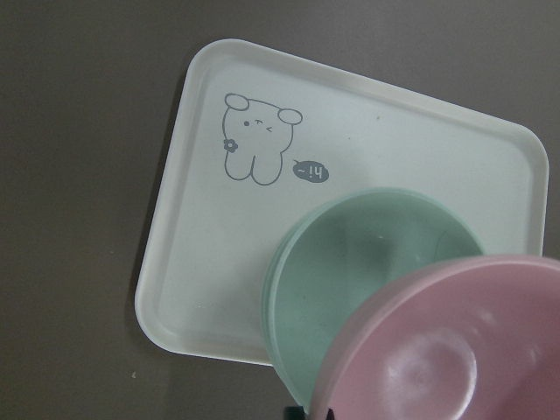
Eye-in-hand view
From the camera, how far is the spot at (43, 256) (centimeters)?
Approximately 26.0 centimeters.
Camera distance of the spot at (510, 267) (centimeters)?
It's 17.5 centimeters away.
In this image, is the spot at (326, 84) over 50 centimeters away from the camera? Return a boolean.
False
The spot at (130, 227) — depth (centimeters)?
27.4 centimeters.
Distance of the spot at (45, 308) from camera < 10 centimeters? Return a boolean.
False
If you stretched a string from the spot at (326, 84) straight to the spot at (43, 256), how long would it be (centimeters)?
The distance is about 23.4 centimeters.
